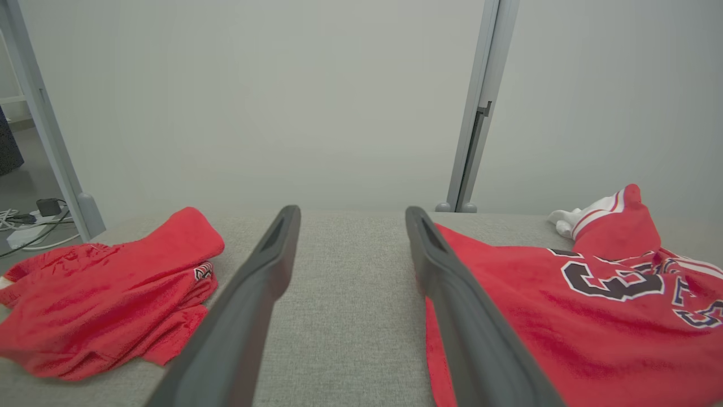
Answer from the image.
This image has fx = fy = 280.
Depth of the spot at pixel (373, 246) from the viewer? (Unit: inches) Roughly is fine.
Close to 13 in.
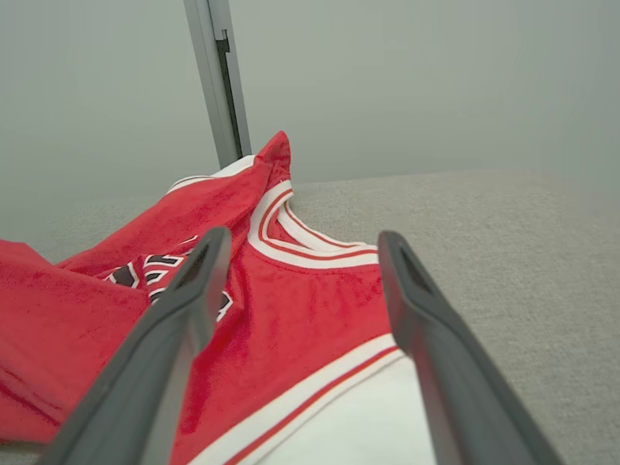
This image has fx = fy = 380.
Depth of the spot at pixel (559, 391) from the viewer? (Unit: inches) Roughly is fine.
Close to 8 in.
